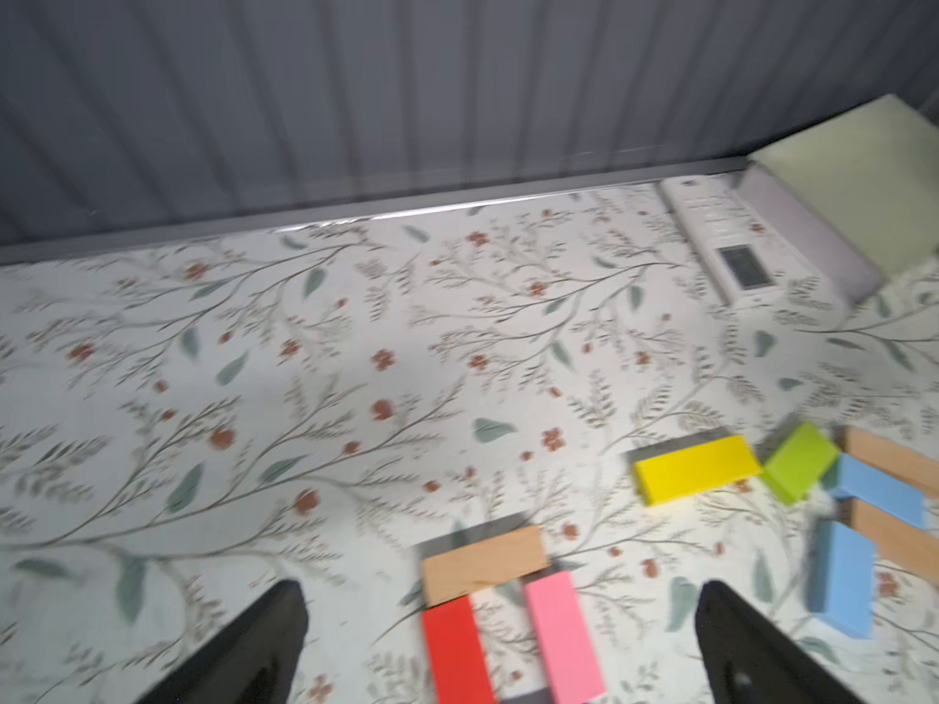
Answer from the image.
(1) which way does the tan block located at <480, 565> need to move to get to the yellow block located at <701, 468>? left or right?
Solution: Right.
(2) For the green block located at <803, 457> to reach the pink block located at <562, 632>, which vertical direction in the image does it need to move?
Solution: Down.
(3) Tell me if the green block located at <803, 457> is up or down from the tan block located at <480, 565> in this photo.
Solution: Up.
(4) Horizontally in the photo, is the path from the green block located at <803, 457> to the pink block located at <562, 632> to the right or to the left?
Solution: Left.
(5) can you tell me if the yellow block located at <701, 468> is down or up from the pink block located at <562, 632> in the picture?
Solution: Up.
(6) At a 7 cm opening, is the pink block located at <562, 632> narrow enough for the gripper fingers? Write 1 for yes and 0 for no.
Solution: 1
